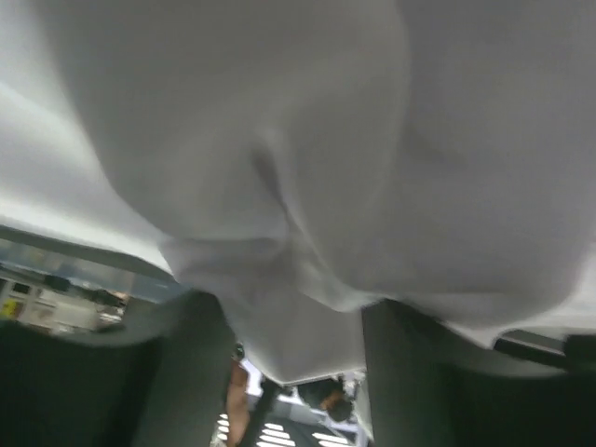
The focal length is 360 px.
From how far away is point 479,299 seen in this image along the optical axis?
108 millimetres

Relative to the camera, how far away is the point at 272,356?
5.02 inches

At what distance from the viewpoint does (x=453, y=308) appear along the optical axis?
0.354 ft

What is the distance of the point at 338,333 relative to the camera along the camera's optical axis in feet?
0.42

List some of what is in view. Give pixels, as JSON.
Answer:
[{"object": "white t-shirt", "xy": [298, 307]}]

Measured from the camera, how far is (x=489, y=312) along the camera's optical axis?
0.353 feet

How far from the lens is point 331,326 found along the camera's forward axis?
0.418 feet

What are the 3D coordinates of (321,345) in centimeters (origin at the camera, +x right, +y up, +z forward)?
(0.8, -4.1, 12.8)

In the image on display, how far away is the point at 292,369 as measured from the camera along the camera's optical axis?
0.427ft

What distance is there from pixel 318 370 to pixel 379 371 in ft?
0.10

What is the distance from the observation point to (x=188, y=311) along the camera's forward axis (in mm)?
96

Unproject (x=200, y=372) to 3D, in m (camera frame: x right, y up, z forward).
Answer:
(-0.026, -0.039, 0.097)

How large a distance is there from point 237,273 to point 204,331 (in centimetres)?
2.4
